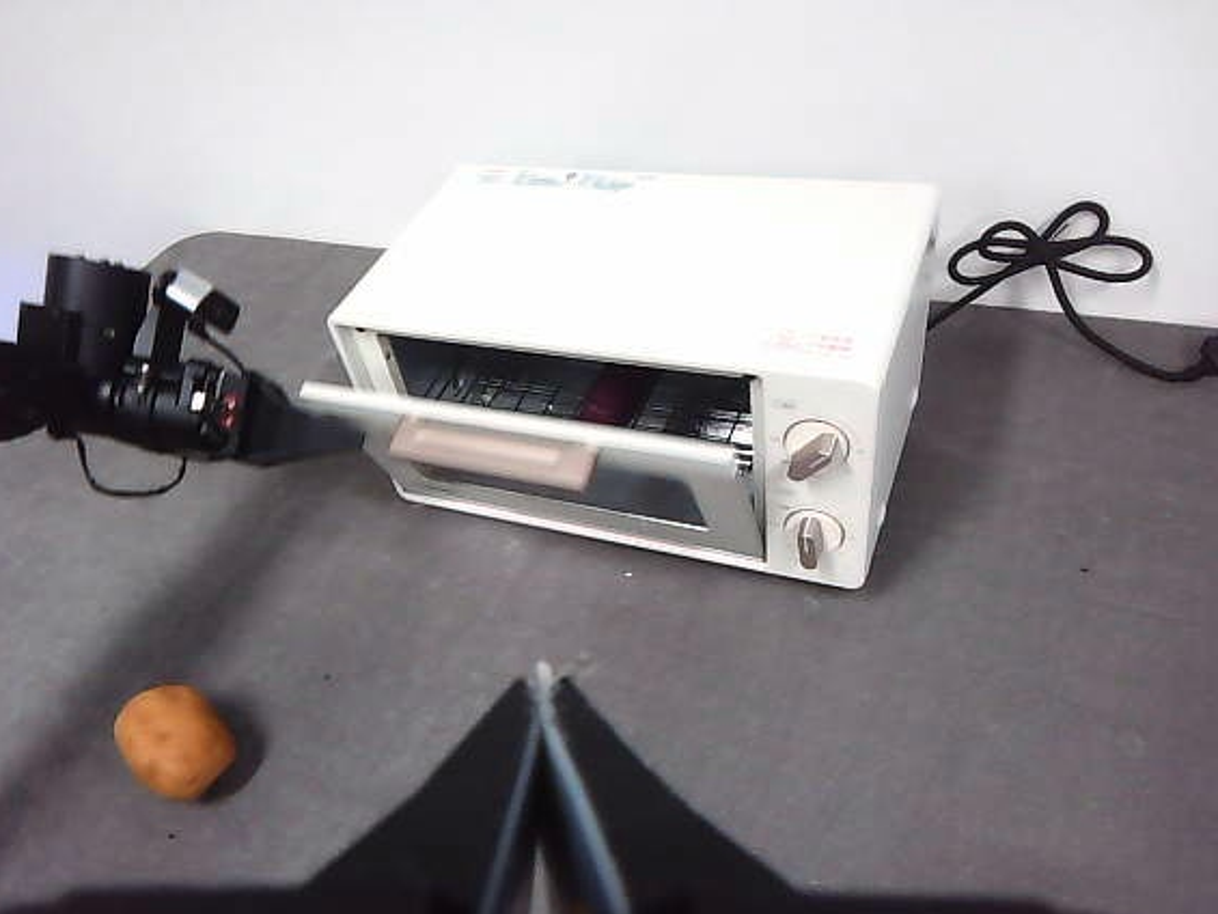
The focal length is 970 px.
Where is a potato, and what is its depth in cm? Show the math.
Location: (175, 742)
Edges: (131, 698), (212, 779)
Apparent size = sqrt((212 - 131)^2 + (779 - 698)^2) = 115 px
Physical size: about 7.9 cm
Depth = focal length * physical size / apparent size = 970 * 7.9 / 115 = 66.6 cm
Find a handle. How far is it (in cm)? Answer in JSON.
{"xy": [559, 464], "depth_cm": 59.5}
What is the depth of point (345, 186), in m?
1.072
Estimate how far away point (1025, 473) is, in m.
0.725
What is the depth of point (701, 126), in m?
0.853
